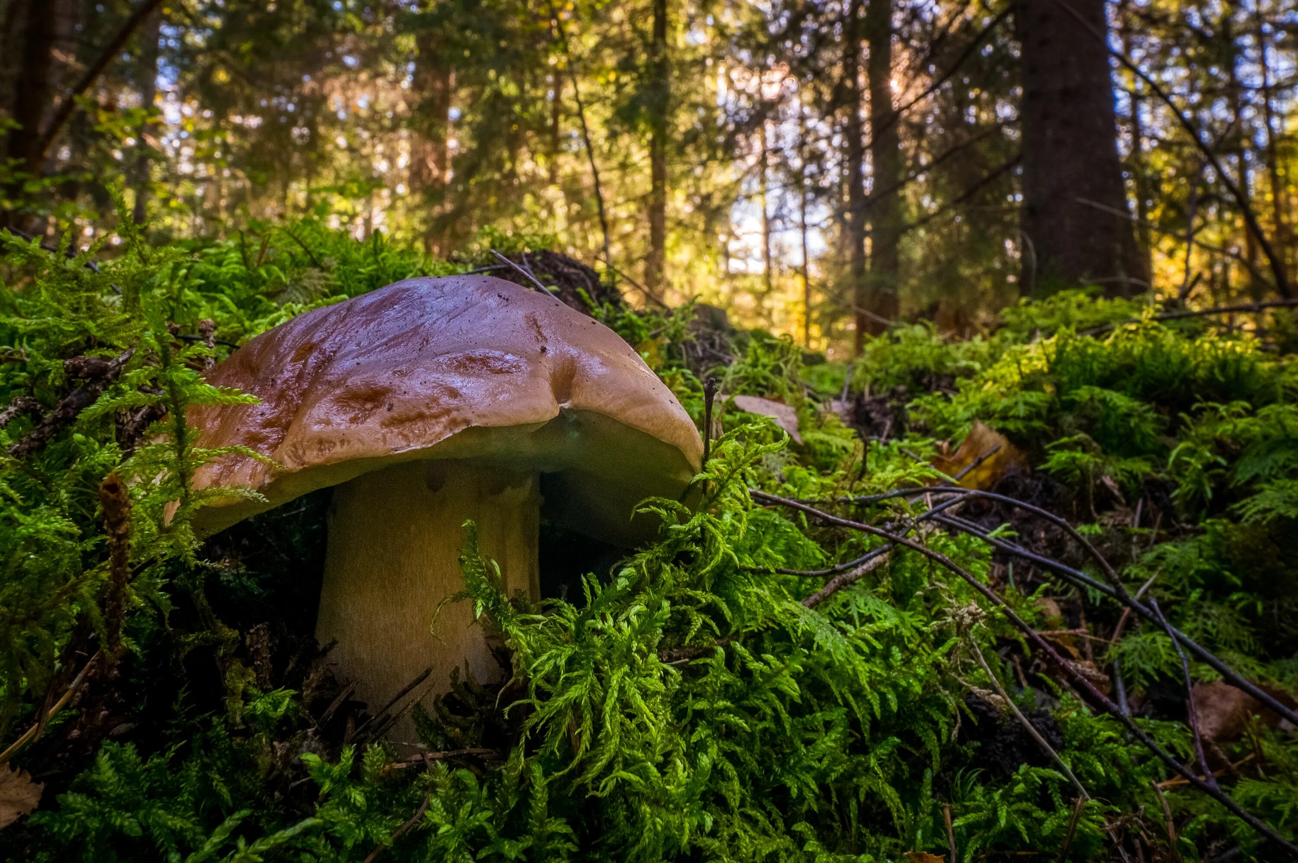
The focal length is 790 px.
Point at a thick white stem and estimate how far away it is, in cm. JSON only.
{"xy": [419, 572], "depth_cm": 22.9}
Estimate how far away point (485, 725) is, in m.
0.212
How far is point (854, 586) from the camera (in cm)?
26.7
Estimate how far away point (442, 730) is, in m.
0.207
